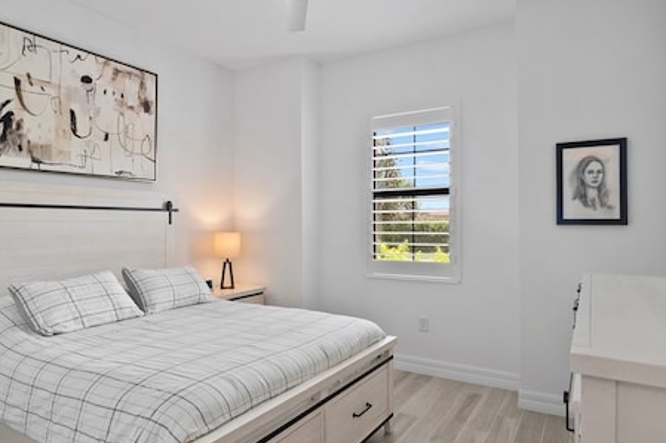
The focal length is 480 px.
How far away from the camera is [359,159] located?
412cm

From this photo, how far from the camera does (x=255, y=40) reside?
3.79 meters

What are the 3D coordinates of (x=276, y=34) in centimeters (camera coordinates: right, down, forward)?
(-43, -143, 367)

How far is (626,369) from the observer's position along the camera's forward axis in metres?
0.89

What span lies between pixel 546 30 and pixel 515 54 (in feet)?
1.38

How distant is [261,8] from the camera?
3240 millimetres

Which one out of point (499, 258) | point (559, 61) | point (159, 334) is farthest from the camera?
point (499, 258)

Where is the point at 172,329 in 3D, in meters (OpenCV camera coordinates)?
(-0.85, 0.58, 2.57)

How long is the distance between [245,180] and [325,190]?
0.76 metres

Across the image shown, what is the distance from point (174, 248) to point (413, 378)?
214 cm

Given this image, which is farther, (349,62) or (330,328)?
(349,62)

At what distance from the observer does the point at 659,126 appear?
8.64 ft

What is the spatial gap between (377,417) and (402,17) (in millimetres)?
2644

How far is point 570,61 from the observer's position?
9.47 ft

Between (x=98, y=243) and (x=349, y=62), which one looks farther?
(x=349, y=62)

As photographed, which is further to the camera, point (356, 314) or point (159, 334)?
point (356, 314)

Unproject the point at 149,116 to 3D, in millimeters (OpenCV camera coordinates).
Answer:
(-1391, -798, 3664)

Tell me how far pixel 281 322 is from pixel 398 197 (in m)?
1.68

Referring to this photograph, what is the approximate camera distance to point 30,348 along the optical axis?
7.15ft

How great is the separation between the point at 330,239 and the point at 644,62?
265 cm

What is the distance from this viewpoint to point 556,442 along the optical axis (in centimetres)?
258

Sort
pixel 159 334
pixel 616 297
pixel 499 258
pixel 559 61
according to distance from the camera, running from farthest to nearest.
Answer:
1. pixel 499 258
2. pixel 559 61
3. pixel 159 334
4. pixel 616 297

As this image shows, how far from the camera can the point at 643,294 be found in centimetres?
166
